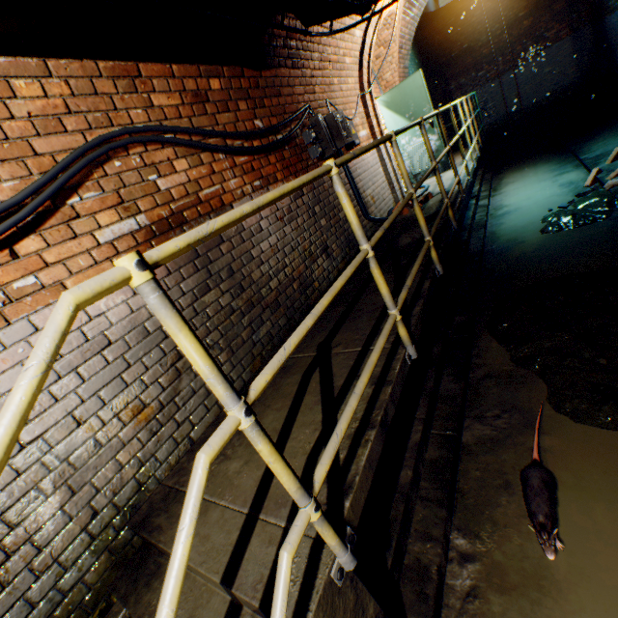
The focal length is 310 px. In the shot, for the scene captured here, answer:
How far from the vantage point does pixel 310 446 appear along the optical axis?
1698 millimetres

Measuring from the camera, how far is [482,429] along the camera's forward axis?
2.41 metres

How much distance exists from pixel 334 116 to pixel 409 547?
487cm

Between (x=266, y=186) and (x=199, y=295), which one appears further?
(x=266, y=186)

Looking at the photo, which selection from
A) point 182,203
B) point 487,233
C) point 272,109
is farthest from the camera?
point 487,233

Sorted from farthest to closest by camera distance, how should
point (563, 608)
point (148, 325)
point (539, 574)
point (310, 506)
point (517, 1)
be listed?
point (517, 1) → point (148, 325) → point (539, 574) → point (563, 608) → point (310, 506)

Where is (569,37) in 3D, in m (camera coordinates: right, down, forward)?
(8.17, -8.53, 9.70)

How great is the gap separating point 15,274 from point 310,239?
2797 millimetres

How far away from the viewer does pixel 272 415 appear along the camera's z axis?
211 cm

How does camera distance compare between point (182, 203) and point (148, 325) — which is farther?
point (182, 203)

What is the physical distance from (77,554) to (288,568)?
148cm

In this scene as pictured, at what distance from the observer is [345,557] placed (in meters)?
1.16

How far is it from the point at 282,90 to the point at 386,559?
4.54m

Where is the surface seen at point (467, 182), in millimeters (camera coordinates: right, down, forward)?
(2831, -2263, 5508)

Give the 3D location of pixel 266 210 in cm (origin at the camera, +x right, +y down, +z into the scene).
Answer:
(-46, -104, 329)

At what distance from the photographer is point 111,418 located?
6.20 ft

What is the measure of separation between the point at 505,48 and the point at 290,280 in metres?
13.0

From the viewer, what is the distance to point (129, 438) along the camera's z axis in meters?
1.95

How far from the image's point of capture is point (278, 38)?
3512 millimetres

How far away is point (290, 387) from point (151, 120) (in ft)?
7.45

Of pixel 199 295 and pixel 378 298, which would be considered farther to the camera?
pixel 378 298

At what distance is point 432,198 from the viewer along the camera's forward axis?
216 inches

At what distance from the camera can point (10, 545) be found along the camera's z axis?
1.48 meters
